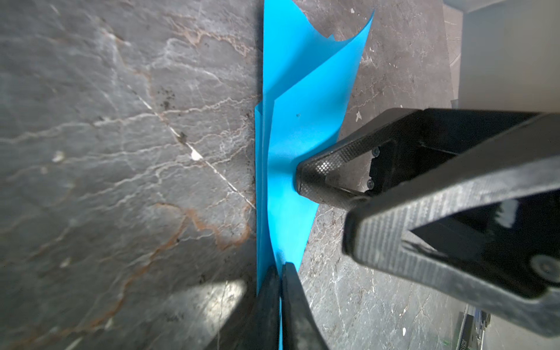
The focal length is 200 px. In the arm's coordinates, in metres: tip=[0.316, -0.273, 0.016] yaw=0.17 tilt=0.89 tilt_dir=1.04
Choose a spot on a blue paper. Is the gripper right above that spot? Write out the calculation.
Blue paper: at (292, 59)
Spot straight below the gripper: (271, 276)
Gap right in the image ≈ 0.007 m
Gap up in the image ≈ 0.109 m
Image right, in the arm's axes = (cos(yaw), sin(yaw)) = (cos(0.17), sin(0.17)) = (0.986, 0.169)
Image up, in the arm's axes = (-sin(yaw), cos(yaw)) = (-0.169, 0.986)
Move = gap right · image right + gap up · image up = 0.007 · (0.986, 0.169) + 0.109 · (-0.169, 0.986) = (-0.012, 0.109) m
New position = tip + move = (0.316, -0.273) + (-0.012, 0.109) = (0.304, -0.164) m
Distance to move = √((-0.012)² + 0.109²) = 0.110 m
Lined up (within 0.02 m)? 0.110 ≥ 0.02, so no
